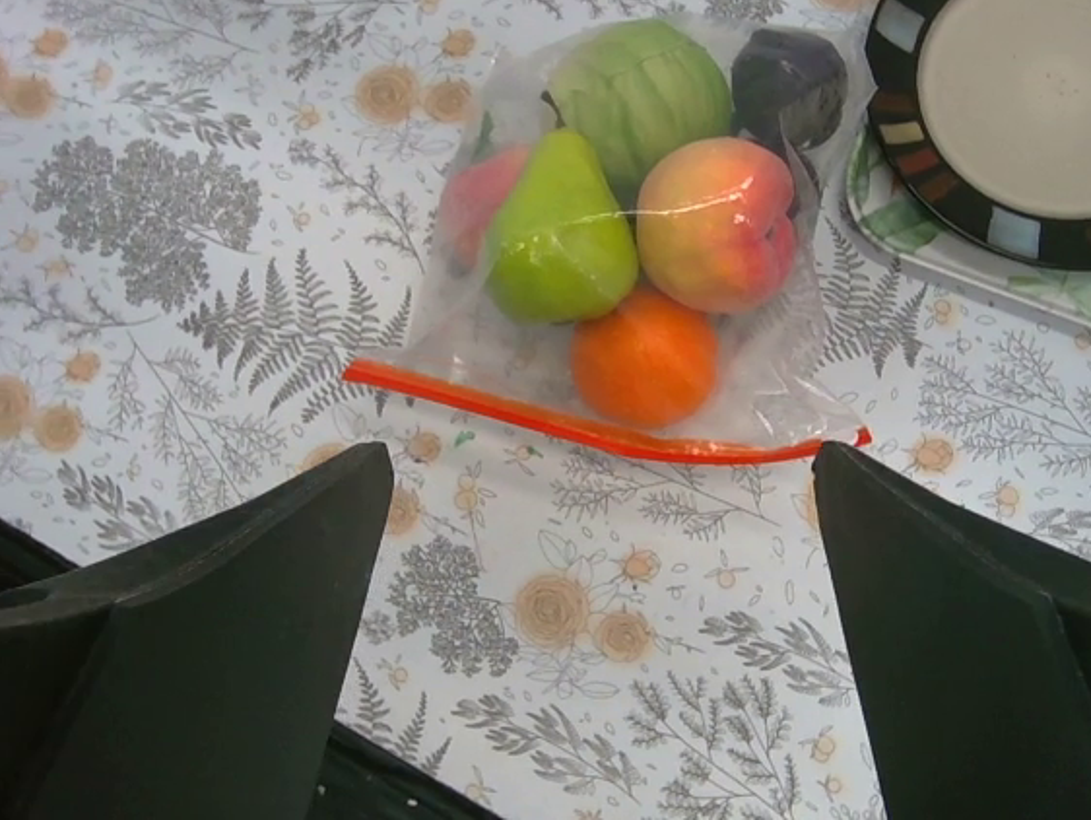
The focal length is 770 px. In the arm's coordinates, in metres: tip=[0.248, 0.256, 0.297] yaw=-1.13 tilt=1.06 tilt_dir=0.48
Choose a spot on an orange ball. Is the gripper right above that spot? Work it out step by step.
Orange ball: pixel (647, 358)
Spot straight below the gripper: (647, 489)
Offset right in the picture ≈ 0.003 m
Offset up in the picture ≈ 0.060 m
Picture right, in the arm's axes = (cos(yaw), sin(yaw)) = (cos(-1.13), sin(-1.13)) = (0.427, -0.904)
Picture up, in the arm's axes = (-sin(yaw), cos(yaw)) = (0.904, 0.427)
Move = offset right * picture right + offset up * picture up = 0.003 * (0.427, -0.904) + 0.060 * (0.904, 0.427) = (0.056, 0.023) m
Goal = tip + move = (0.248, 0.256) + (0.056, 0.023) = (0.304, 0.279) m
Distance to move = sqrt(0.056^2 + 0.023^2) = 0.061 m
Lined up (within 0.02 m)? 0.061 >= 0.02, so no
